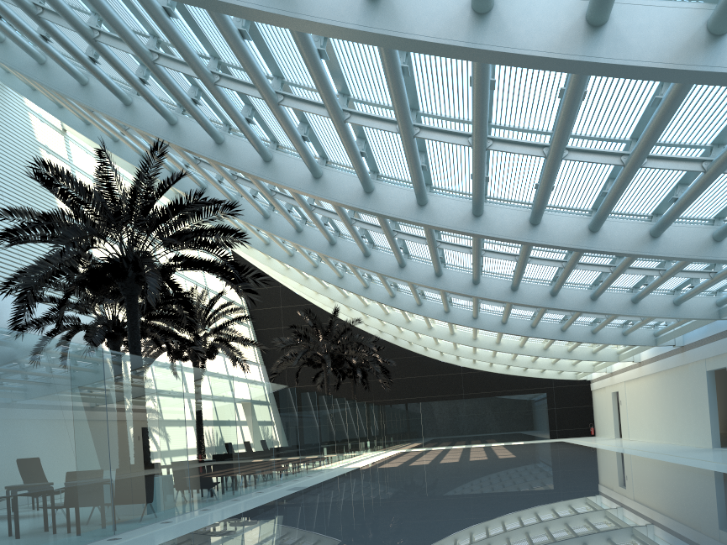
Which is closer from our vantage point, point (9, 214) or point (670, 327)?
point (9, 214)

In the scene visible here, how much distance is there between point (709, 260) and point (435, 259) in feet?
20.5

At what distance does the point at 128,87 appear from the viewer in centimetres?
1459

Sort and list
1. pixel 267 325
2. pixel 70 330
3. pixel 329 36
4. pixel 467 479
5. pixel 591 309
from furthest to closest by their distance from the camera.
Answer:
pixel 267 325 → pixel 70 330 → pixel 591 309 → pixel 467 479 → pixel 329 36

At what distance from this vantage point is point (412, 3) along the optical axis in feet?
22.7

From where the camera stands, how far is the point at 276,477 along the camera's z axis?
18.1 metres

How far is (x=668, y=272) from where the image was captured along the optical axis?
14.7 m

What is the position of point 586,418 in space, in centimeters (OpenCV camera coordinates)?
(1271, 824, 4114)

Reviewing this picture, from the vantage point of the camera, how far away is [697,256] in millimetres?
12095

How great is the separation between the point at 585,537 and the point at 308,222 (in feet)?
44.9

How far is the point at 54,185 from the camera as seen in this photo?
1369cm

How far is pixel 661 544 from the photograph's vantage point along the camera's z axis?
6.53m

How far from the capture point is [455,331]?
30602 mm

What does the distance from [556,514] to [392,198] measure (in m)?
6.16

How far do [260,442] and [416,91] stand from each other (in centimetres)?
1027

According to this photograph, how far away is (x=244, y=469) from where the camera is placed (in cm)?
1566

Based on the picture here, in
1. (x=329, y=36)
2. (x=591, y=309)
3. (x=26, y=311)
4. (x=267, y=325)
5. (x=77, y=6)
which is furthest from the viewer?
(x=267, y=325)

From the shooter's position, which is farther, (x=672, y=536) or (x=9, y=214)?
(x=9, y=214)

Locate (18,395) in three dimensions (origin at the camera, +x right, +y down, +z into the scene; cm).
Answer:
(-392, 138, 818)

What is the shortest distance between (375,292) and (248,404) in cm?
943

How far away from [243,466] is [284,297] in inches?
1173

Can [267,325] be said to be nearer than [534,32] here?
No

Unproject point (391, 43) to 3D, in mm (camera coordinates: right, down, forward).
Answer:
(243, -1986, 7013)
